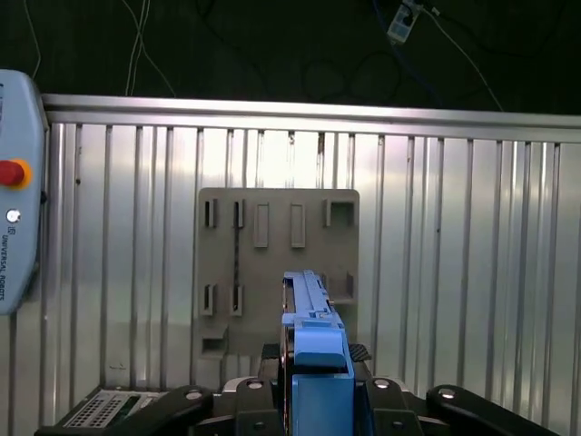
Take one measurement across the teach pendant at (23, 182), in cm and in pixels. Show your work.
Physical span ~ 27.0 cm
Endpoints: (23, 74), (23, 295)
Span in pixels = 295 - 74 = 221 px
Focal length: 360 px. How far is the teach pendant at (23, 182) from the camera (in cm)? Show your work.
Distance = focal length * physical span / span in pixels = 360 * 27.0 / 221 = 44.0 cm
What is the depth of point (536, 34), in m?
1.33
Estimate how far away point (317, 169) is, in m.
0.48
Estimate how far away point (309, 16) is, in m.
1.31
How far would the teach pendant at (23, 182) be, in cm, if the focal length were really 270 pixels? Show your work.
Distance = focal length * physical span / span in pixels = 270 * 27.0 / 221 = 33.0 cm
